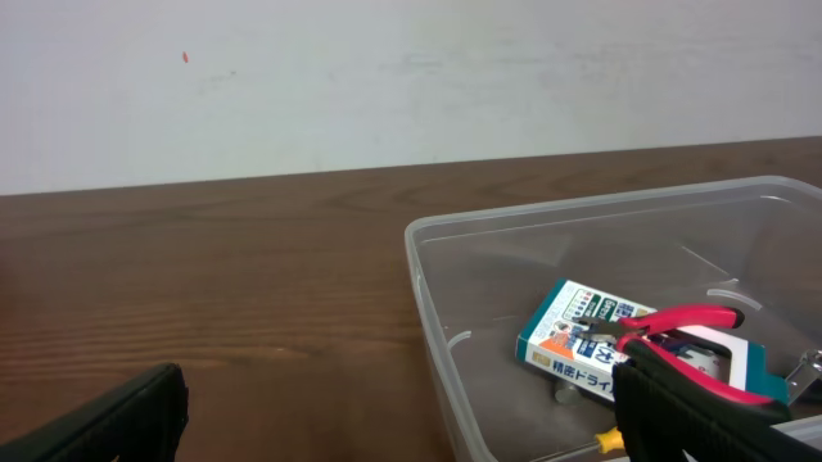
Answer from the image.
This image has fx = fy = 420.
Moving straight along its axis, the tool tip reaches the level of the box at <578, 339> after 14cm.
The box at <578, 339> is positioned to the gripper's right.
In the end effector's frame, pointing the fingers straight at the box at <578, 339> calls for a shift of 11cm to the right and 11cm down.
